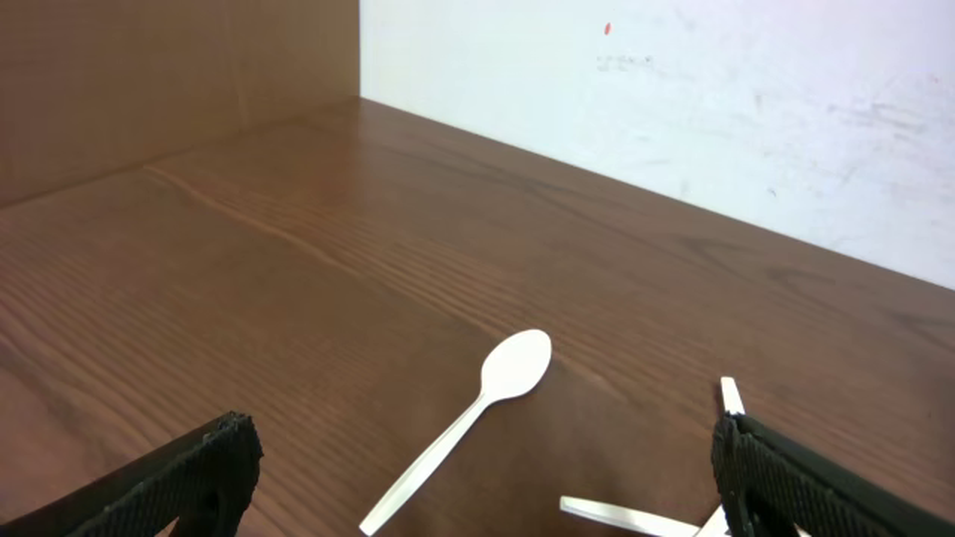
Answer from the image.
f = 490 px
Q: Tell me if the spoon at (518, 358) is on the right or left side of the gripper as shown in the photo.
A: right
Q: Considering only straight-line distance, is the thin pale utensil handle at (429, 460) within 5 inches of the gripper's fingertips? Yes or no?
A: no
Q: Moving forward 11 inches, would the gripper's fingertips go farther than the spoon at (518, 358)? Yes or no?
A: yes
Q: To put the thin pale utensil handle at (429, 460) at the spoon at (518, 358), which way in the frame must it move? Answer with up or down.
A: up
